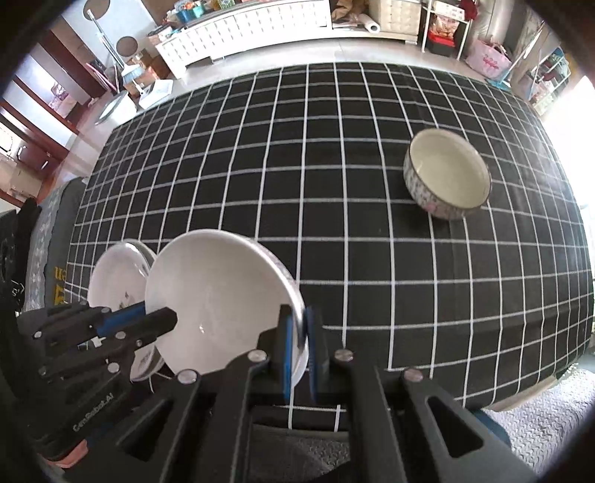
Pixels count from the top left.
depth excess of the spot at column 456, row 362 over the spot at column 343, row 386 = 12.1 cm.
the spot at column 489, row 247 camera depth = 21.3 cm.
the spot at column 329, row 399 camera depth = 6.7 cm.
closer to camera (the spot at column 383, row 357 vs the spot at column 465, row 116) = The spot at column 383, row 357.
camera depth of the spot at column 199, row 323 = 15.2 cm.
